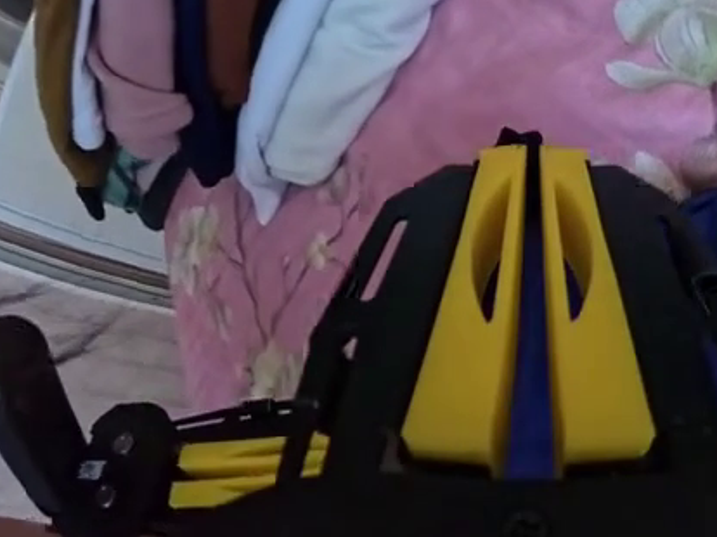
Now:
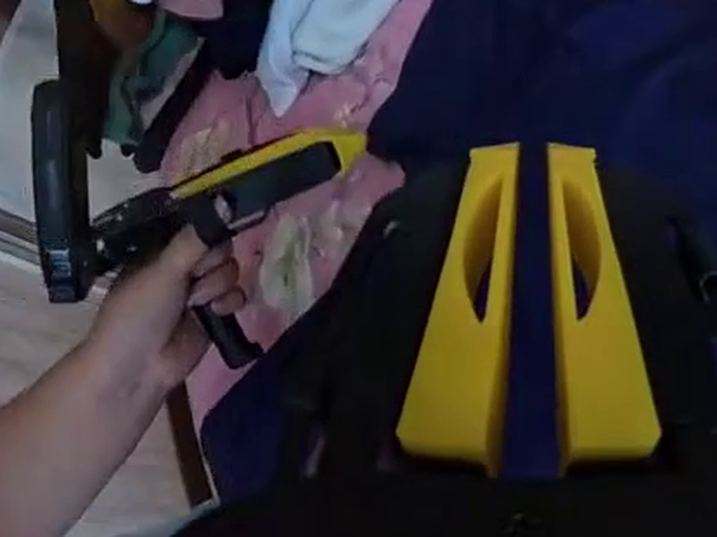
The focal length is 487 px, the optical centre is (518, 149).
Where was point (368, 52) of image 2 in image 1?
[346, 167]
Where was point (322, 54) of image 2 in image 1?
[298, 171]
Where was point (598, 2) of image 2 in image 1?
hidden
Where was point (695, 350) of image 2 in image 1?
on the gripper
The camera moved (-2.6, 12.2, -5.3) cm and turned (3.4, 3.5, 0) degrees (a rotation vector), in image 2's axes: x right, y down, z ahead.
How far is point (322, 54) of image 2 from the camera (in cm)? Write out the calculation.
Same point in image 1: (298, 171)
Lens distortion: too large to triangulate
Depth by eye ≈ 40.6 cm
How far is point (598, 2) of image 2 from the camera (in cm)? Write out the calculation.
Same point in image 1: hidden, so can't triangulate
Depth by eye ≈ 28.9 cm
